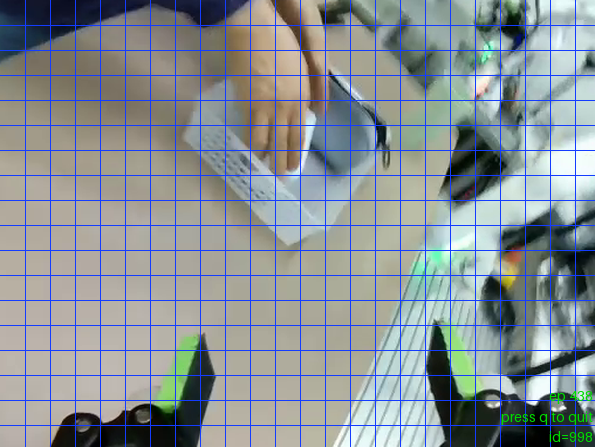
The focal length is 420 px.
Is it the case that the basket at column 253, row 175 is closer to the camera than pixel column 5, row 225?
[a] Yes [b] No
b
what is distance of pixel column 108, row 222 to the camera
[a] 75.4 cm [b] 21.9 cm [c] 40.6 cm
c
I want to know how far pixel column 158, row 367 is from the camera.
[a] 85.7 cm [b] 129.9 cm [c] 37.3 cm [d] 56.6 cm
c
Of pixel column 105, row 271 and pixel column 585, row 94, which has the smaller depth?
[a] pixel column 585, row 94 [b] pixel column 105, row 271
b
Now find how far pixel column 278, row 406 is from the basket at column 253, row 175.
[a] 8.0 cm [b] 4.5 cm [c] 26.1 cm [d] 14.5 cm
c
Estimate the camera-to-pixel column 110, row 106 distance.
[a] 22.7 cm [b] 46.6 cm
b
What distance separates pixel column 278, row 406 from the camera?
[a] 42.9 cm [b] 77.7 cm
a
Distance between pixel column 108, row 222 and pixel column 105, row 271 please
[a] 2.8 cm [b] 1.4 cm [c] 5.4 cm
c
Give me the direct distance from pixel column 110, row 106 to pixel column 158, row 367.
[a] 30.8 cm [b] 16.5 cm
a
